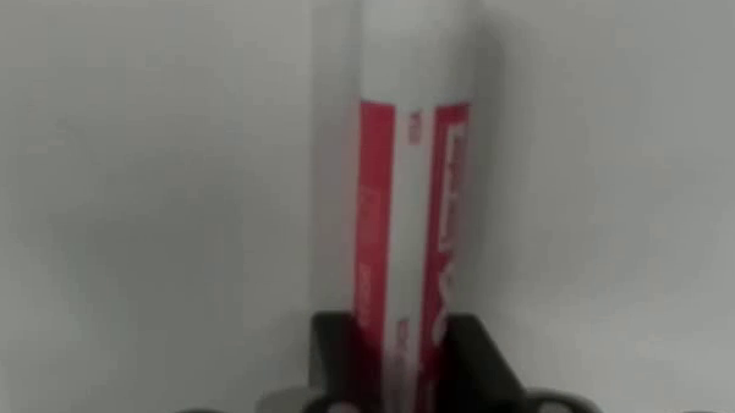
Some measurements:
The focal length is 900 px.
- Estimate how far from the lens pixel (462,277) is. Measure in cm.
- Depth: 19.3 cm.
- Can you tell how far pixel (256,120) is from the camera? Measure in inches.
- It's roughly 6.8 in from the lens.
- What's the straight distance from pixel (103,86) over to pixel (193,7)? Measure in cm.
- Close to 2.2 cm.
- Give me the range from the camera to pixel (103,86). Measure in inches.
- Somewhere near 6.4 in.
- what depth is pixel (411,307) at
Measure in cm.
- Roughly 15.8 cm from the viewpoint.
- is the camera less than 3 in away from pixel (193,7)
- nope
